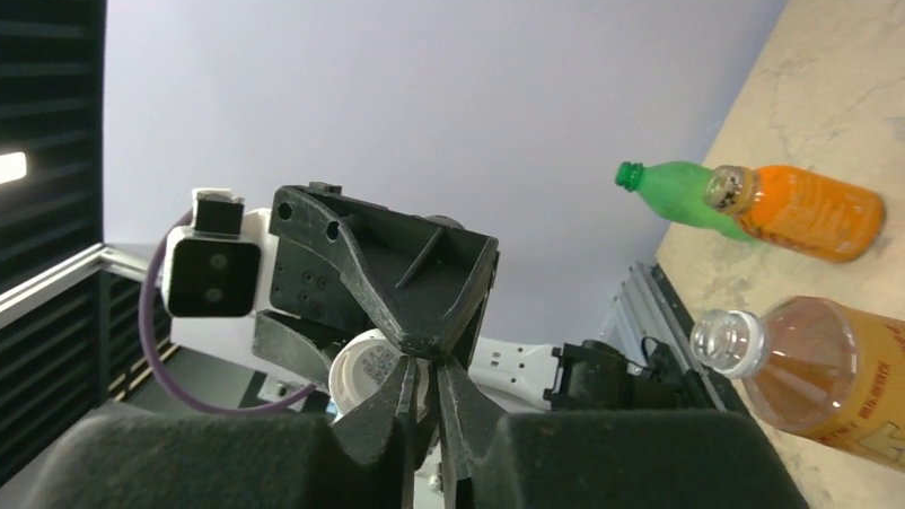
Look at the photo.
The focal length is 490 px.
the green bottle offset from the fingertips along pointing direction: 31.3 centimeters
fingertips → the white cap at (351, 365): 2.3 centimeters
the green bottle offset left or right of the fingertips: right: 23.8 centimeters
